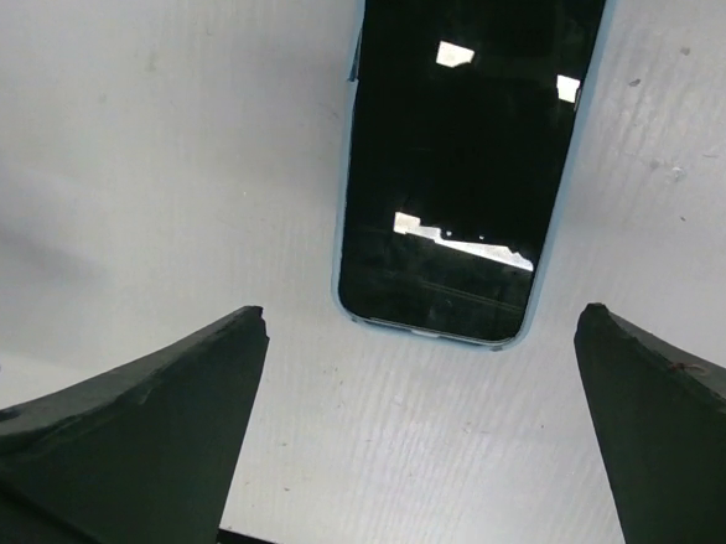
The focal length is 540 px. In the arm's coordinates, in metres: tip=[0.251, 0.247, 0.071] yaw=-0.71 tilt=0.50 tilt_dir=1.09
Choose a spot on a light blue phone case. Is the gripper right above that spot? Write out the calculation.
Light blue phone case: pixel (496, 346)
Going straight down, the gripper lands at: (436, 257)
Error right in the picture ≈ 0.023 m
Error up in the picture ≈ -0.036 m
Picture right, in the arm's axes = (cos(yaw), sin(yaw)) = (cos(-0.71), sin(-0.71)) = (0.758, -0.652)
Picture up, in the arm's axes = (-sin(yaw), cos(yaw)) = (0.652, 0.758)
Move = error right × picture right + error up × picture up = 0.023 × (0.758, -0.652) + (-0.036) × (0.652, 0.758) = (-0.006, -0.042) m
Target = tip + move = (0.251, 0.247) + (-0.006, -0.042) = (0.245, 0.205) m
Length of the move = √((-0.006)² + (-0.042)²) = 0.042 m
Lined up (within 0.02 m)? 0.042 ≥ 0.02, so no
